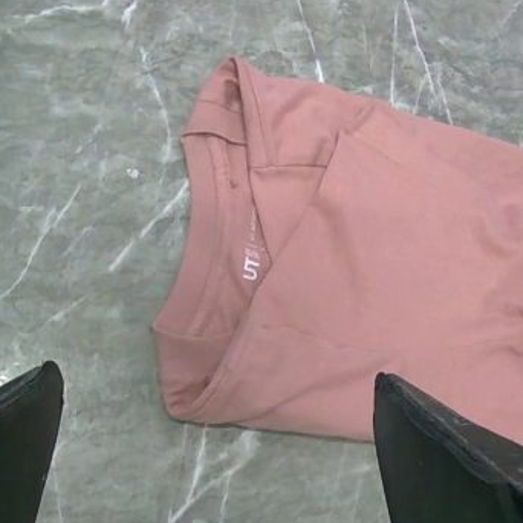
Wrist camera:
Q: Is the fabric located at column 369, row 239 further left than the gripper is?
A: No
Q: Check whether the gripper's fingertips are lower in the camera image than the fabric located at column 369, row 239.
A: Yes
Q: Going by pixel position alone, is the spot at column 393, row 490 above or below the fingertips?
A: Below
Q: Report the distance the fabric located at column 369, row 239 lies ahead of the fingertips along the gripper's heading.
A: 9 in
